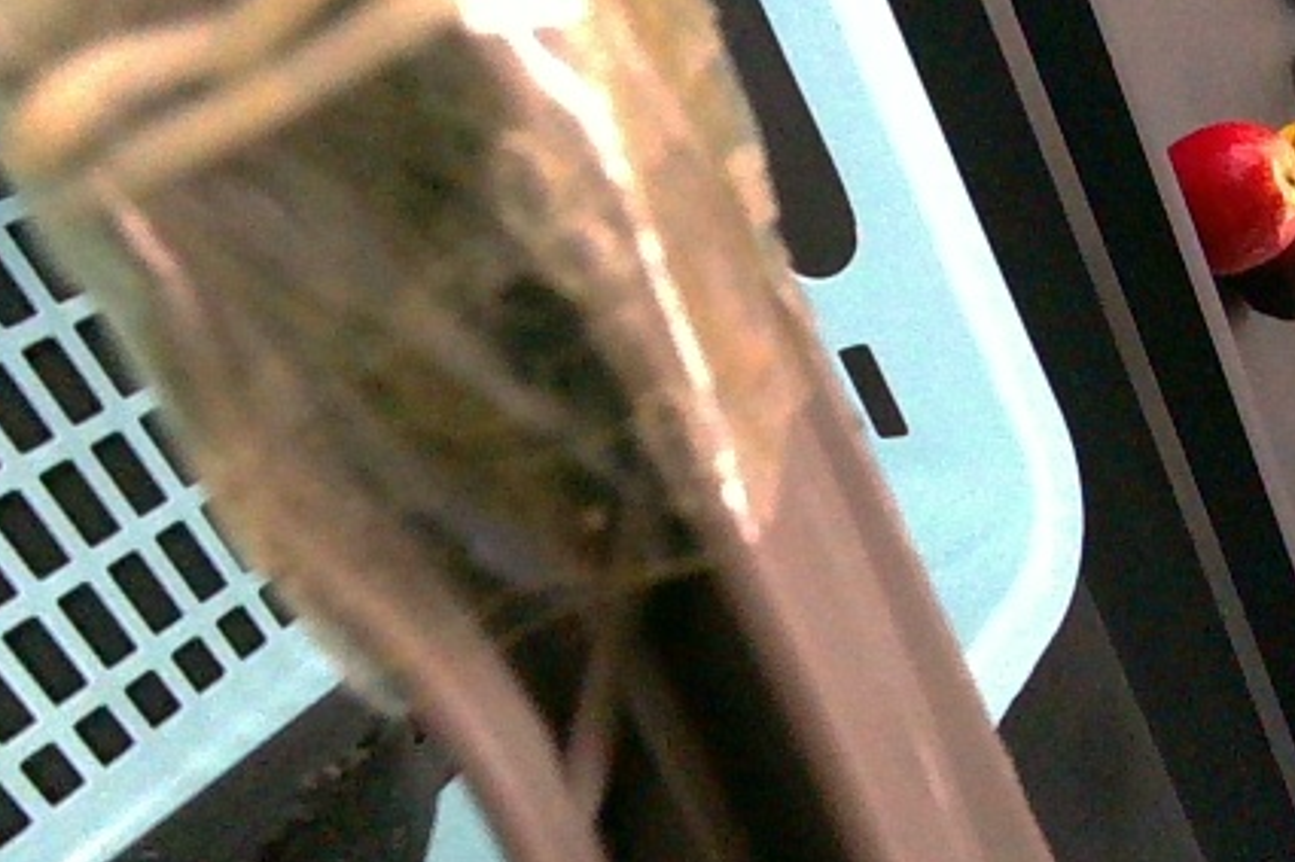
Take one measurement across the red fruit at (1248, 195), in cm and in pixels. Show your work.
Real span ≈ 9.0 cm
Endpoints: (1223, 124), (1270, 256)
Apparent span = √((1270 − 1223)² + (256 − 124)²) = 140 px
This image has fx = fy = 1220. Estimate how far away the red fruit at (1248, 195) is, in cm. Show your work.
Distance from the camera = focal length × real span / apparent span = 1220 × 9.0 / 140 = 78.4 cm
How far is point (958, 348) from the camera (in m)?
0.283
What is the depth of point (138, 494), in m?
0.312
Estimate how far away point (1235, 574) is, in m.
0.752
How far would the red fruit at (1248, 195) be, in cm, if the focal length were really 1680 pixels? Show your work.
Distance from the camera = focal length × real span / apparent span = 1680 × 9.0 / 140 = 108.0 cm
